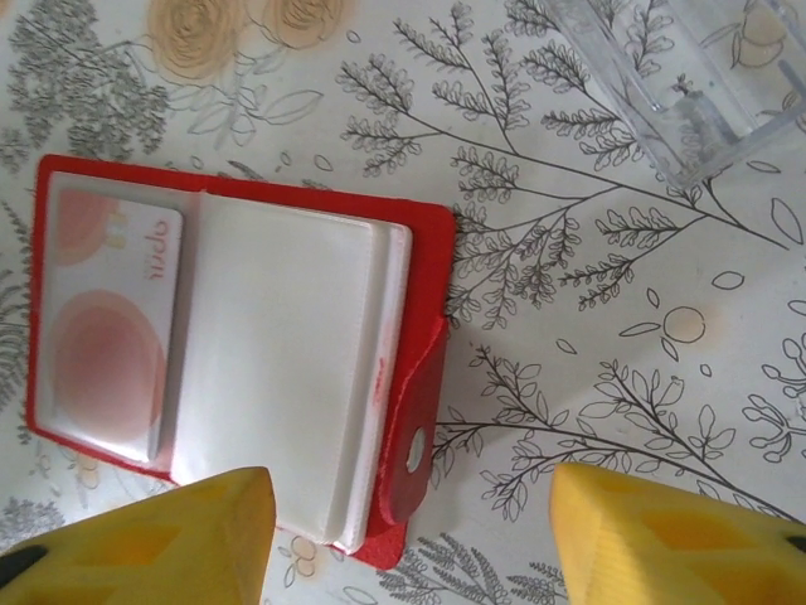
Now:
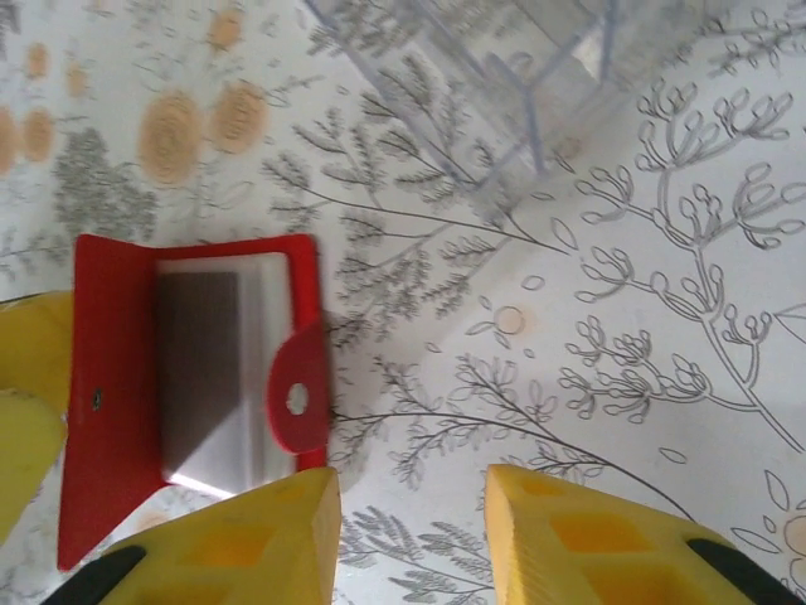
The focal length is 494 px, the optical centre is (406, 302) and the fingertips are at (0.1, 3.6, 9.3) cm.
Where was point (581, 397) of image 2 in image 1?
[772, 435]
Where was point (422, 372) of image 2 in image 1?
[546, 376]
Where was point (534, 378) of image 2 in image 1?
[708, 403]
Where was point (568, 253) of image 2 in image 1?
[787, 248]
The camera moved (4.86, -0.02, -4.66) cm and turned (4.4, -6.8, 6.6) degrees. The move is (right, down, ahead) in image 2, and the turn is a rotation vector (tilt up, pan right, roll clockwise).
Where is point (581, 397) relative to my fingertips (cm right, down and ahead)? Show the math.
Same point in image 1: (772, 435)
Lens distortion: small
Corrected for the turn = (772, 435) rotated by (-4.4, 6.8, -6.6) degrees = (900, 441)
Shift in x = 900 - 581 = 319 px
Pixels from centre = 900 - 406 = 494 px
Depth = (focal length * move right - pixels from centre * move ahead) / shift = (494 * 4.86 - 494 * (-4.66)) / 319 = (2400.84 - (-2302.04)) / 319 = 4702.88 / 319 = 14.7 cm
Right of the camera = (x - centre x) * depth / focal length = (581 - 406) * 14.7 / 494 = 5.2 cm
Down from the camera = (y - centre y) * depth / focal length = (397 - 302) * 14.7 / 494 = 2.8 cm
From the fingertips = (right, down, depth) - fingertips = (5.2, 2.8, 14.7) - (0.1, 3.6, 9.3) = (5.1, -0.8, 5.4) cm
Would the fingertips close on that exact spot? no
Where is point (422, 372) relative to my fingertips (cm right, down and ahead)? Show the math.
Same point in image 1: (546, 376)
Lens distortion: small
Corrected for the turn = (546, 376) rotated by (-4.4, 6.8, -6.6) degrees = (625, 398)
Shift in x = 625 - 422 = 203 px
Pixels from centre = 625 - 406 = 219 px
Depth = (focal length * move right - pixels from centre * move ahead) / shift = (494 * 4.86 - 219 * (-4.66)) / 203 = (2400.84 - (-1020.54)) / 203 = 3421.38 / 203 = 16.9 cm
Right of the camera = (x - centre x) * depth / focal length = (422 - 406) * 16.9 / 494 = 0.5 cm
Down from the camera = (y - centre y) * depth / focal length = (372 - 302) * 16.9 / 494 = 2.4 cm
From the fingertips = (right, down, depth) - fingertips = (0.5, 2.4, 16.9) - (0.1, 3.6, 9.3) = (0.4, -1.2, 7.6) cm
Would the fingertips close on that exact spot? no
